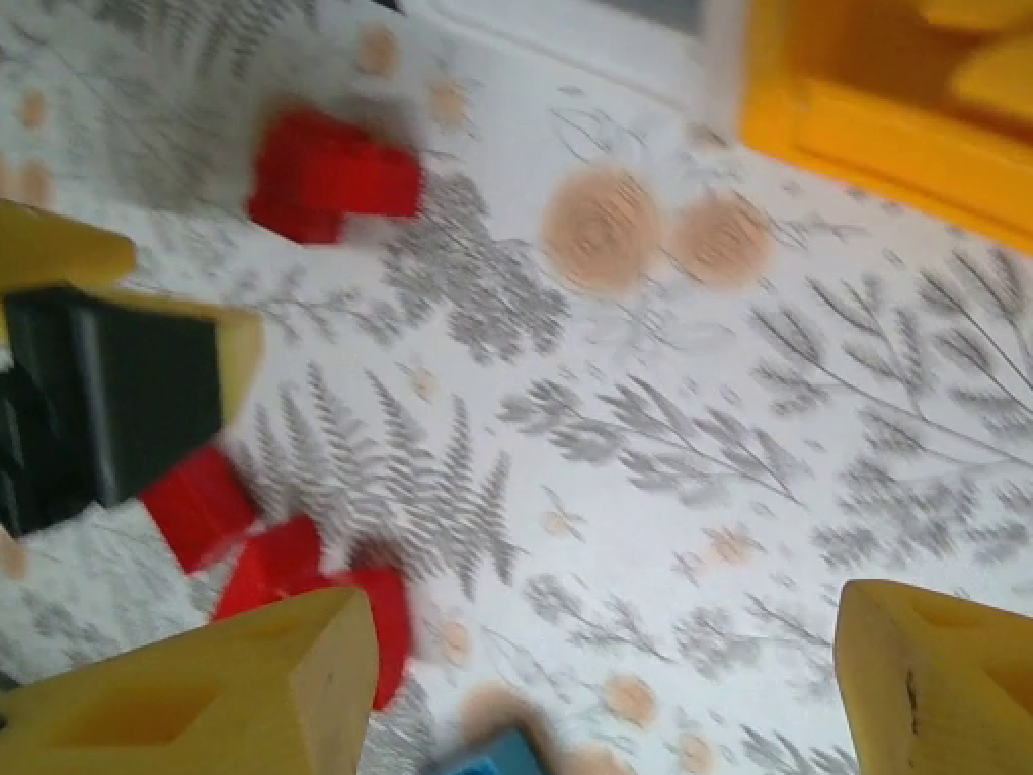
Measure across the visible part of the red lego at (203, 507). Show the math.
True span ≈ 3.7 cm
Opposite edges: (163, 532), (241, 485)
Apparent span = √((241 - 163)² + (532 - 485)²) = 91 px
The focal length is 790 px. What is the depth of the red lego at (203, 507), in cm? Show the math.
Depth = focal length × true span / apparent span = 790 × 3.7 / 91 = 32.1 cm
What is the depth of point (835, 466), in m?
0.239
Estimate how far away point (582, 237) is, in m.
0.269
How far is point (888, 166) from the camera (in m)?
0.190
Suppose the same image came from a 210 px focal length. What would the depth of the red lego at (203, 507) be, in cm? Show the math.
Depth = focal length × true span / apparent span = 210 × 3.7 / 91 = 8.5 cm
